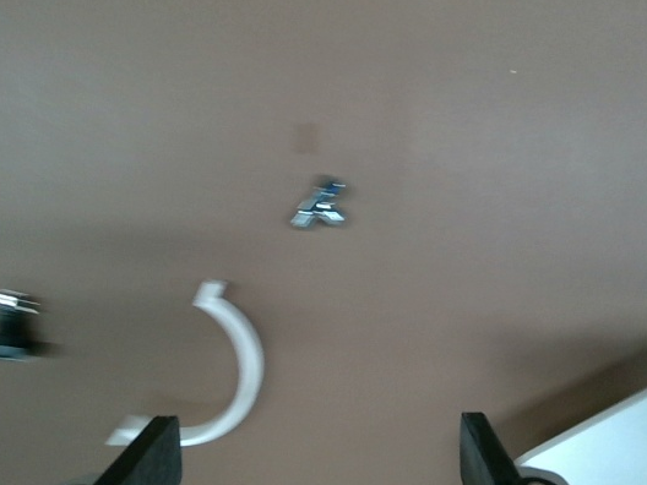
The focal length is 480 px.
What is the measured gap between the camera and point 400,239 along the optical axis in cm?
48.3

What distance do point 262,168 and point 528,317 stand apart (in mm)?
318

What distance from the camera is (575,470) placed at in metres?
0.452

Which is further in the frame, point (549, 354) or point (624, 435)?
point (549, 354)

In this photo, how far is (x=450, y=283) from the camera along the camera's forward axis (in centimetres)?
48.8

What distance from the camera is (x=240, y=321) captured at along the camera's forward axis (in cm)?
48.4

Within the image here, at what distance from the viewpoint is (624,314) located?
48.9 centimetres

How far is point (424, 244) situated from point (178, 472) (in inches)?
14.57

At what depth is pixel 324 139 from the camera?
0.473 m

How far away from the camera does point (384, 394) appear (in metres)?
0.503

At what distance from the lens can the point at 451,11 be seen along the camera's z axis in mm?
456

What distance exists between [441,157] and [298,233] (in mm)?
164

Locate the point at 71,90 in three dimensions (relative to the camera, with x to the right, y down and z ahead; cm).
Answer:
(-24.2, -14.7, 47.1)

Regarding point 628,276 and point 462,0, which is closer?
point 462,0

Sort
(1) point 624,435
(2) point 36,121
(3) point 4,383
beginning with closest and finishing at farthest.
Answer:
1. (1) point 624,435
2. (2) point 36,121
3. (3) point 4,383

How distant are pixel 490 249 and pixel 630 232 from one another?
0.151 metres

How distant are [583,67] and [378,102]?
0.693 ft

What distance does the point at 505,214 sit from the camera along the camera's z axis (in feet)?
1.571

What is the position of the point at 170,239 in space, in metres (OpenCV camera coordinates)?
(-0.152, -0.003, 0.487)

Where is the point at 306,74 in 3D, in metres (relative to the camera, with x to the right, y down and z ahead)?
(-0.016, -0.165, 0.466)

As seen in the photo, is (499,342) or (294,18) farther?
(499,342)

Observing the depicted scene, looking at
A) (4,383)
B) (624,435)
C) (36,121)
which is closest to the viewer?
(624,435)

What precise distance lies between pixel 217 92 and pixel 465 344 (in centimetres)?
36.0
